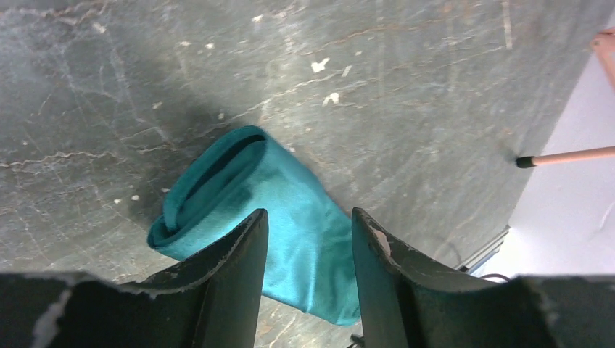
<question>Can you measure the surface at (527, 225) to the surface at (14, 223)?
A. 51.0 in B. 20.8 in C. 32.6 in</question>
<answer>C. 32.6 in</answer>
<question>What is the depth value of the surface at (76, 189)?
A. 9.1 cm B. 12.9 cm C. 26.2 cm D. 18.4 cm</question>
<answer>B. 12.9 cm</answer>
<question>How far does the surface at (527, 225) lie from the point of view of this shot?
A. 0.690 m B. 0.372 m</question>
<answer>A. 0.690 m</answer>
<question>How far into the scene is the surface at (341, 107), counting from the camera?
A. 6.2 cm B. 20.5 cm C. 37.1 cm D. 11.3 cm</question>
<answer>B. 20.5 cm</answer>
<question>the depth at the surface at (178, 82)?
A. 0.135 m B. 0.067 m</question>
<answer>A. 0.135 m</answer>
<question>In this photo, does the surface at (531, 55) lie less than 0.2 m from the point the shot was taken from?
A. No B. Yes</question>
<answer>A. No</answer>
